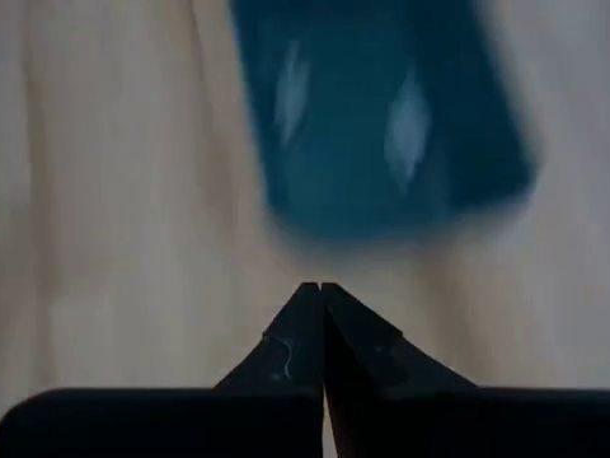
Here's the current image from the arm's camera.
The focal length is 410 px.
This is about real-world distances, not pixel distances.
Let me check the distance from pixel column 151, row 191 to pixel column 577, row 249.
about 11.3 inches

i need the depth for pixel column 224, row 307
about 10.4 inches

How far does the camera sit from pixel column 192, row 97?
about 11.5 inches

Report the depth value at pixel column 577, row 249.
about 11.1 inches

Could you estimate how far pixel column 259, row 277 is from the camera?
about 10.6 inches

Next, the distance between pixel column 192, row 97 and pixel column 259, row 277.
about 5.5 inches

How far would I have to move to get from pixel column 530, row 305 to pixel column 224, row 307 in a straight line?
about 7.8 inches

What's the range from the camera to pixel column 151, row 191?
about 10.9 inches

